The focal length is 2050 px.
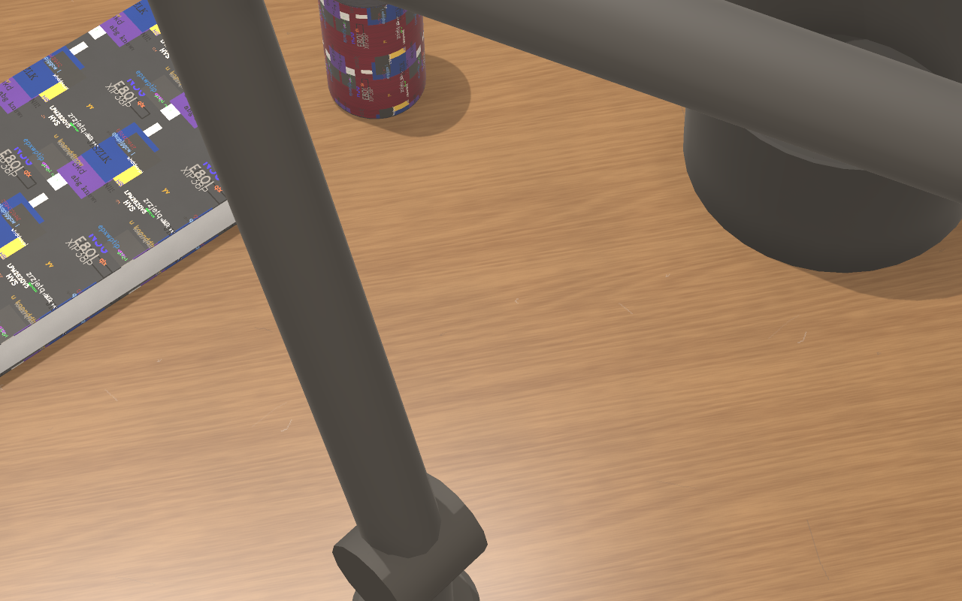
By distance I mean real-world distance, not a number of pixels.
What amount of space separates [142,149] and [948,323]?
520mm

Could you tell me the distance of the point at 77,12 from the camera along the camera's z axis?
141.7 cm

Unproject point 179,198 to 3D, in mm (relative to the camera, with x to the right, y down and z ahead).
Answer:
(-190, -64, 1294)

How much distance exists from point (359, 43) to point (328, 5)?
3.3 centimetres

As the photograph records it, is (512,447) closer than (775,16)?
Yes

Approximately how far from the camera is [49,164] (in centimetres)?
131.0

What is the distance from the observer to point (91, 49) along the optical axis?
1.359 m

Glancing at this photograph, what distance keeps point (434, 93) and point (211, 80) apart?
0.577 m

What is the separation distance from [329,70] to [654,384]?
0.987ft

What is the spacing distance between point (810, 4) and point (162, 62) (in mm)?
431

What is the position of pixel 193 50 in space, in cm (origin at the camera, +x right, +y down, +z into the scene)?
(-11.1, -9.7, 79.5)

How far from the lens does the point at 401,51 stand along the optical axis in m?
1.311

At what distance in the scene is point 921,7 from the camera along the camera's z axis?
1.343 metres

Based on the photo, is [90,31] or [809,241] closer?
[809,241]

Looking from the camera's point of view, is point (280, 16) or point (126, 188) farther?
point (280, 16)

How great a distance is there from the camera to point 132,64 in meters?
1.352

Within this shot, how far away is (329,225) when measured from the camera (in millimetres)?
885

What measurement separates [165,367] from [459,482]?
198 millimetres

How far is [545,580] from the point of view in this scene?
1.187 m

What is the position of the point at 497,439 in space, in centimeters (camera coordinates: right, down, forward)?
(1.0, 8.3, 123.7)

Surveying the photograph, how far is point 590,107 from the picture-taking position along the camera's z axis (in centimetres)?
136.9
